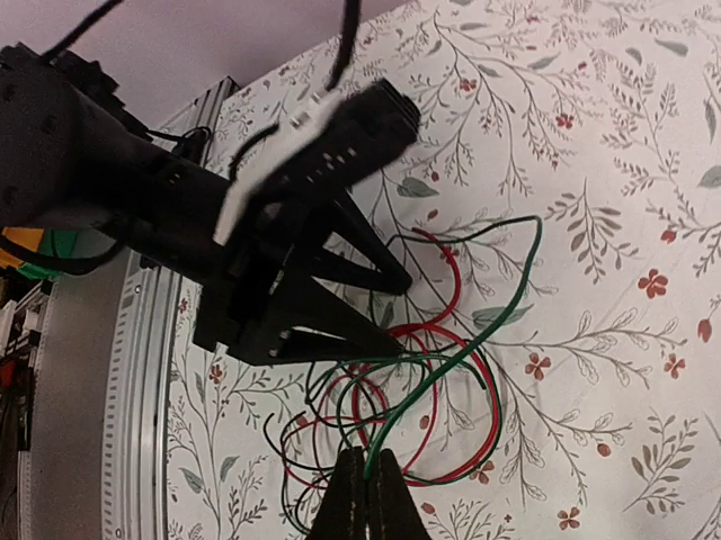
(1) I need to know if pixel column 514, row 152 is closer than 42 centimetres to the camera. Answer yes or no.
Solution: yes
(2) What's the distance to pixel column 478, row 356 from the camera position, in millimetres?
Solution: roughly 198 millimetres
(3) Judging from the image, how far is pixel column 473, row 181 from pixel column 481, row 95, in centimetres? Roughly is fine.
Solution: roughly 9 centimetres
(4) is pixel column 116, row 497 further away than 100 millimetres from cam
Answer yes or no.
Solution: yes
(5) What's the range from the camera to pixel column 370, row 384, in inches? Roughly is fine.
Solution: roughly 9 inches
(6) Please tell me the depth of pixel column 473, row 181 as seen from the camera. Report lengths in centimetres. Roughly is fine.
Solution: roughly 25 centimetres
